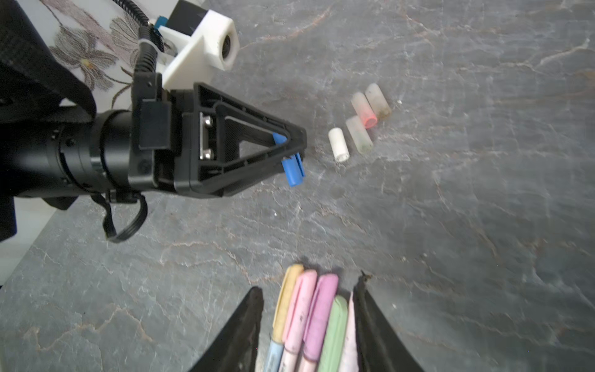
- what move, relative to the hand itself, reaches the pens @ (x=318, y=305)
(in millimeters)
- Right by 12 millimetres, down by 73 millimetres, forward by 48 millimetres.
